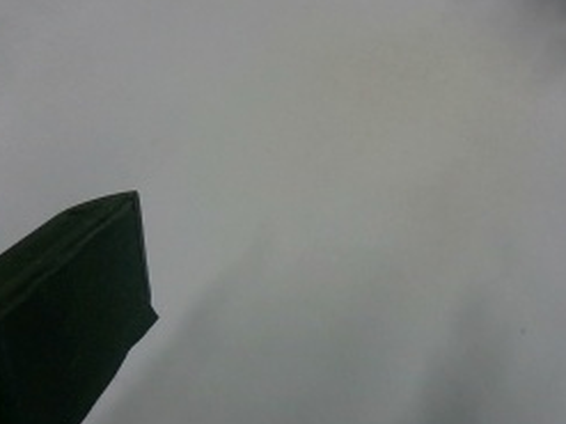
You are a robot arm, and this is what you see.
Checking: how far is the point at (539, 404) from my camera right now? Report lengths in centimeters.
around 15.9cm
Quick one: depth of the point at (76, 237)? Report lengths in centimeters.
around 7.7cm
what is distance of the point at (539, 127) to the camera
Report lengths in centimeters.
around 23.8cm
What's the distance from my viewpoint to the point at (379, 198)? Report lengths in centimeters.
around 22.3cm
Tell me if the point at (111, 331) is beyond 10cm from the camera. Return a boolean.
false
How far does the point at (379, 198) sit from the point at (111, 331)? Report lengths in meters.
around 0.159m
